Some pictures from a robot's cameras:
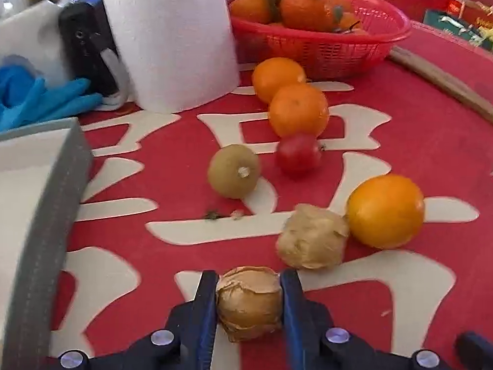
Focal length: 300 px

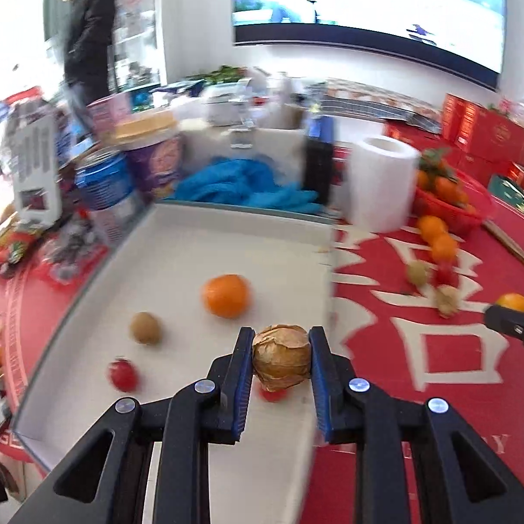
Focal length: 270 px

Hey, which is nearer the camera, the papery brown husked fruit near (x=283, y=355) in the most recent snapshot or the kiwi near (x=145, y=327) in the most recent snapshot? The papery brown husked fruit
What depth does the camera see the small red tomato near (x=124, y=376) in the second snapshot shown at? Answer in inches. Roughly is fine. 6 inches
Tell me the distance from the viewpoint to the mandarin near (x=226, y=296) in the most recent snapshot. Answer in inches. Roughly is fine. 8 inches
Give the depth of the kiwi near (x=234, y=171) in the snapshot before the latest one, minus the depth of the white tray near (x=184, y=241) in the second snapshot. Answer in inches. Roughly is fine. -5 inches
